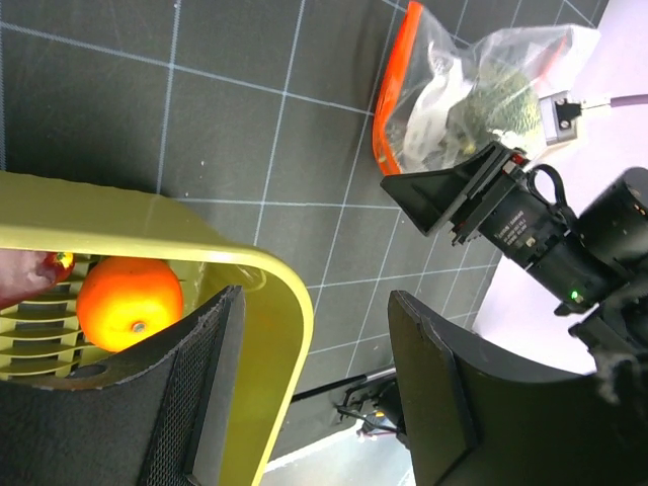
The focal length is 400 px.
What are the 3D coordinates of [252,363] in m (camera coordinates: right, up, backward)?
(-0.057, -0.094, -0.313)

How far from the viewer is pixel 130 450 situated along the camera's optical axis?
0.061 m

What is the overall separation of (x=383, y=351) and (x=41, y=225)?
586mm

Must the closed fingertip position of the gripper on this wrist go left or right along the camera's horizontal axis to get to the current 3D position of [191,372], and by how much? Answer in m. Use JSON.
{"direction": "left", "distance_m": 0.025}

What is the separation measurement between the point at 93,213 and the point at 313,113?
25.2 cm

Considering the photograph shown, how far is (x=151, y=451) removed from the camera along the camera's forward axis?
66 millimetres

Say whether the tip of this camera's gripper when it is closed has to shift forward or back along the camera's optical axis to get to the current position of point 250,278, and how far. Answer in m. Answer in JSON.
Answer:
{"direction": "forward", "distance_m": 0.155}

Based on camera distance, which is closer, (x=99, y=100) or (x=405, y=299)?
(x=405, y=299)

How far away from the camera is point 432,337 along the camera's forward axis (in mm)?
94

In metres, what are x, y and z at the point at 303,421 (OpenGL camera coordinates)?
(-0.033, -0.271, -0.607)

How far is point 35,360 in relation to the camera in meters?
0.316

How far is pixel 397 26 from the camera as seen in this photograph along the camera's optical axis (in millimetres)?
415

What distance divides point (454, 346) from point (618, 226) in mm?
268

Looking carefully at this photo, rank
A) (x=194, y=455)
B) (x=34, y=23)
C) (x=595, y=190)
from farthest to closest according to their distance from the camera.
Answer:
(x=595, y=190) > (x=34, y=23) > (x=194, y=455)

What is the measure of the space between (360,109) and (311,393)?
0.408 metres

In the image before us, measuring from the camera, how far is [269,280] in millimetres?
271

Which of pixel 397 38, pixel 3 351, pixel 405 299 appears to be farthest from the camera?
pixel 397 38

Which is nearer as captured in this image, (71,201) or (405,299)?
(405,299)

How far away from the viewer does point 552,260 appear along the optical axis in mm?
328

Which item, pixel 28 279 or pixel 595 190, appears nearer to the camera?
pixel 28 279

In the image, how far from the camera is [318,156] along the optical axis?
424 millimetres

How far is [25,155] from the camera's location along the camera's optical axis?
27.4cm

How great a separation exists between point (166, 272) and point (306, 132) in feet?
0.644

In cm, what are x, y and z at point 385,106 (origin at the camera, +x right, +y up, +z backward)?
(6.4, 14.6, -41.8)

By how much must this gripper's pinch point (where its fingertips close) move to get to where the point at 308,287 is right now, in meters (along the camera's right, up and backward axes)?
(-0.017, -0.034, -0.348)

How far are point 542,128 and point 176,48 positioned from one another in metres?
0.305

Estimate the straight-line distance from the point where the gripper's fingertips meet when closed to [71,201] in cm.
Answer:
15.4
